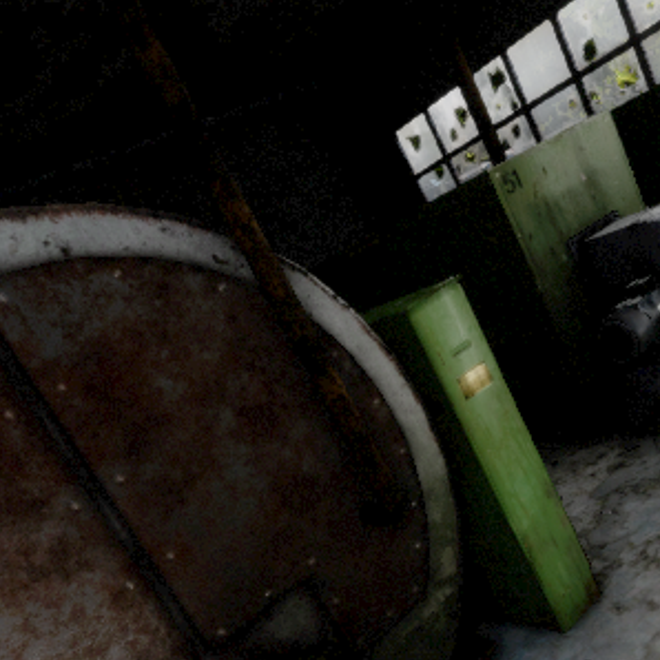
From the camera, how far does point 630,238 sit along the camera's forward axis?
267 inches

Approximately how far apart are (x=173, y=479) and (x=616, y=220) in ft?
19.5

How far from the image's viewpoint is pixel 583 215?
743 cm

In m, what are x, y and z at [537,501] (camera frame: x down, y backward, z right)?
(1.16, -4.50, 1.39)

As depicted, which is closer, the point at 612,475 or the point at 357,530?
the point at 357,530

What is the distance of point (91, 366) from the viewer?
332 centimetres

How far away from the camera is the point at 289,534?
3591mm

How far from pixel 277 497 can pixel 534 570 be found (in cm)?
195

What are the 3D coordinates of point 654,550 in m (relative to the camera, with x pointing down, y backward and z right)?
(1.63, -4.83, 2.40)

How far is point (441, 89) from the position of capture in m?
16.2

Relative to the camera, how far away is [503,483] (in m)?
4.40

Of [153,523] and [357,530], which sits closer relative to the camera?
[153,523]

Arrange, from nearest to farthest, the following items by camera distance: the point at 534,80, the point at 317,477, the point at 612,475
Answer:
the point at 317,477 < the point at 612,475 < the point at 534,80

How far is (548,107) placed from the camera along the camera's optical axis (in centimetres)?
2828

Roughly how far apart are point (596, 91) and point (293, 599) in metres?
25.6

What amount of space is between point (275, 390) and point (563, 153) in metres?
5.02

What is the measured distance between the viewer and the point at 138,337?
3449mm

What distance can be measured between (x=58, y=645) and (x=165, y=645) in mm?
457

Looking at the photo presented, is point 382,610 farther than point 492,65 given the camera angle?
No

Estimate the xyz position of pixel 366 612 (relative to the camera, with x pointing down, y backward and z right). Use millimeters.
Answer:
(1566, -3707, 200)

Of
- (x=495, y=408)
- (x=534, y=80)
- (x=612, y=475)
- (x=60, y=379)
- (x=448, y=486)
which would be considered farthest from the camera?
(x=534, y=80)

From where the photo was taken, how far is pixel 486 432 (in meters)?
4.40

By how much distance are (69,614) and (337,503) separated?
140cm
